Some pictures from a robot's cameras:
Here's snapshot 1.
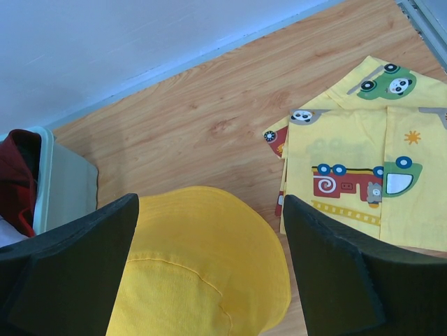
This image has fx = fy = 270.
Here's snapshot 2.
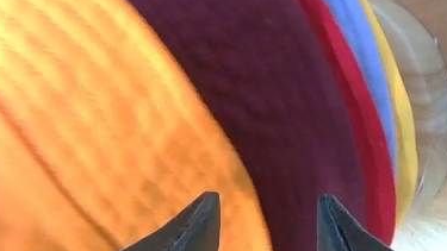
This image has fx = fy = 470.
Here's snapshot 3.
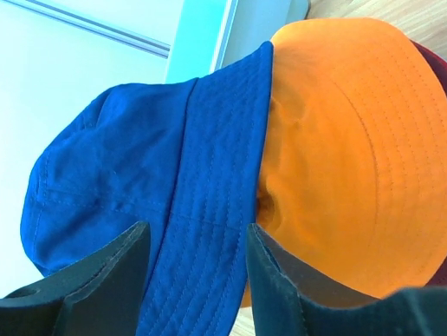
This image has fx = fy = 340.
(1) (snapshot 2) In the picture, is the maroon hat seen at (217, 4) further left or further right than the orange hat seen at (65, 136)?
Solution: Right
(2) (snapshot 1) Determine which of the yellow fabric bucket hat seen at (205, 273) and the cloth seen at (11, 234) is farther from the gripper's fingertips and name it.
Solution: The cloth
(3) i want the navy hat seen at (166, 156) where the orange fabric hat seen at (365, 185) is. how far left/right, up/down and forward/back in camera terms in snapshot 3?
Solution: 108 mm right, then 15 mm down, then 2 mm forward
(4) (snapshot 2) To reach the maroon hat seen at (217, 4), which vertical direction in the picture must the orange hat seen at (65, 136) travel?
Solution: Up
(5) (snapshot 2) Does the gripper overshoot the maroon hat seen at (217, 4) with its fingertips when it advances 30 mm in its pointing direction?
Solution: No
